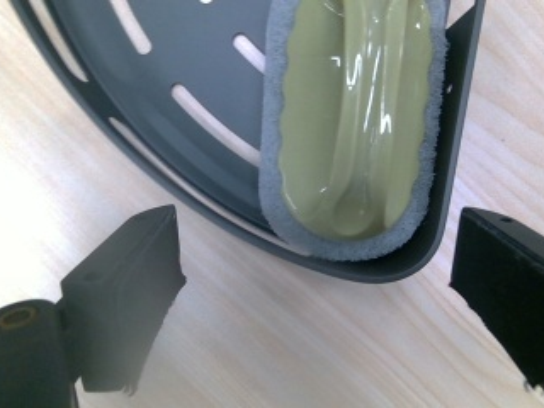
Is point x=68, y=226 farther from the camera than point x=396, y=243, or is it the other way around?
Answer:
point x=68, y=226
Give me the depth of the scrubber at pixel x=356, y=181. Measure in inches. Roughly is fine.
Answer:
approx. 6 in
Estimate depth: point x=459, y=46. Measure in inches. Roughly is fine.
Answer:
approx. 6 in
Nearer to camera: point x=412, y=208, or point x=63, y=50?
Answer:
point x=412, y=208
Camera-to-point x=257, y=53 range (inches)? Roughly is fine.
Answer:
approx. 7 in
Depth to point x=201, y=22, please. Measure in inches. Roughly is fine.
Answer:
approx. 7 in
How far apart, point to point, are point x=412, y=208 and point x=63, y=50 (inches)? Roughly is fine.
Answer:
approx. 8 in
